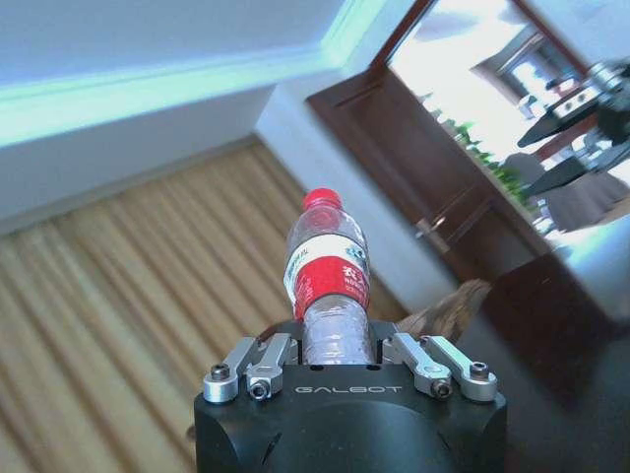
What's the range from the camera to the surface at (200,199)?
223.9 cm

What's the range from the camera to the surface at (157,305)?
179.8 cm

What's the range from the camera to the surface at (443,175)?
195.0 cm

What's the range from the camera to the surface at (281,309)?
215.3 cm

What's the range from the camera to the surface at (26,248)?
165.3 cm

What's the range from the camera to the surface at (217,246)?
214.0 cm

